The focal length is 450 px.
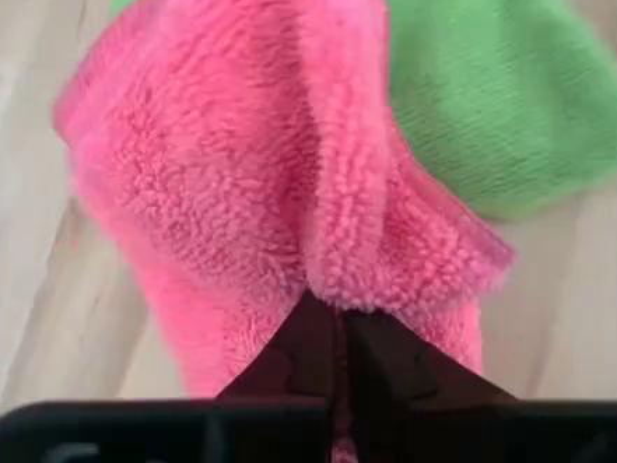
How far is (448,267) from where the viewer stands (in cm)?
9.1

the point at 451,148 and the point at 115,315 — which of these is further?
the point at 115,315

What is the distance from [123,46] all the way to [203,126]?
0.031 meters

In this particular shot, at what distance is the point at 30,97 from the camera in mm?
192

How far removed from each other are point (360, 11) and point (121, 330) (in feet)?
0.458

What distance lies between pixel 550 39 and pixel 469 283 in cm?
9.3

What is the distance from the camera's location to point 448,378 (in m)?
0.064

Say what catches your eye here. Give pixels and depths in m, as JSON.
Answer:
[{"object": "pink towel", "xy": [273, 182], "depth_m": 0.100}]

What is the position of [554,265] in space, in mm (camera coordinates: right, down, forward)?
(79, 11, 148)

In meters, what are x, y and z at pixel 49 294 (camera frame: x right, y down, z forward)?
(-0.103, 0.025, 0.177)

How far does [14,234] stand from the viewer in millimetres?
184

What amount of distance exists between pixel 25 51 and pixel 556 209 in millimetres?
223

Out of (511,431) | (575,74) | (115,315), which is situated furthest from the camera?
(115,315)

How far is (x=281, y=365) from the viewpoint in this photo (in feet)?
0.221

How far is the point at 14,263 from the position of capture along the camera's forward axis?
0.597ft

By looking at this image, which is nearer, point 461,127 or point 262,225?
point 262,225

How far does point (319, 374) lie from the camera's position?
0.214 ft

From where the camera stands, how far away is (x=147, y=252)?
0.379 ft
